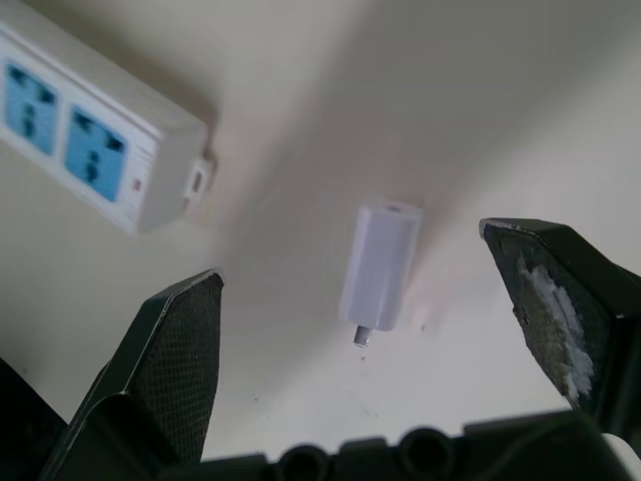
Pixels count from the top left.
How much distance separates the camera from the charger located at [384, 248]? Give it in centimeters.
Answer: 16.5
From end to end, how long is the charger located at [384, 248]? Give it in centimeters.
Answer: 7.0
How far should the jaws open to grab the charger located at [384, 248]? Give it in centimeters.
Answer: 2.6
